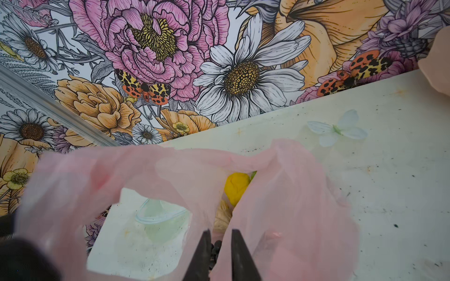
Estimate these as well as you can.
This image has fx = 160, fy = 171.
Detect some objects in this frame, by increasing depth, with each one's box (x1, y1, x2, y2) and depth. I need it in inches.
1. yellow flower: [261, 0, 388, 88], 12.8 in
2. yellow flower: [55, 75, 141, 139], 22.2 in
3. yellow flower: [155, 109, 215, 141], 23.5 in

